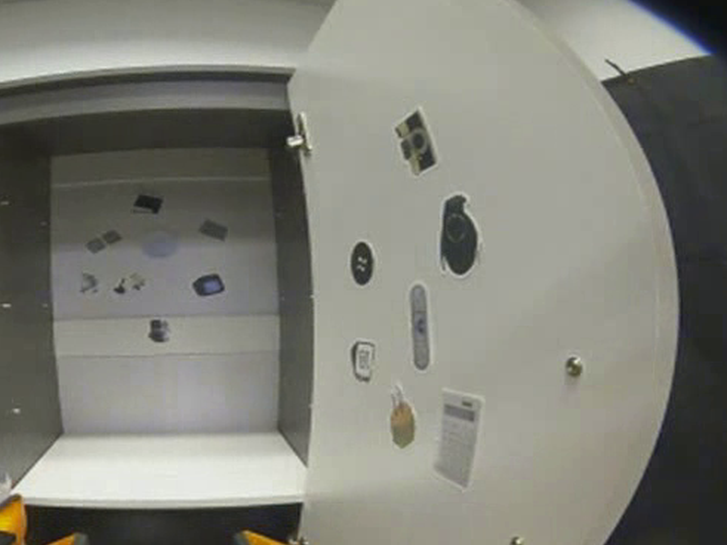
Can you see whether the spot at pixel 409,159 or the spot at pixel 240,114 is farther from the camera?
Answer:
The spot at pixel 240,114.
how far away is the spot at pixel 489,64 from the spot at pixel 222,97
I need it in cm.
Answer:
41.5 centimeters.
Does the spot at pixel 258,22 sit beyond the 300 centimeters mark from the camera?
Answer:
No.
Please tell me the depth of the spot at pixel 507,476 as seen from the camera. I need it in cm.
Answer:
19.3 centimeters.
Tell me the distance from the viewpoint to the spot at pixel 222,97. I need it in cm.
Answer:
52.7 centimeters.
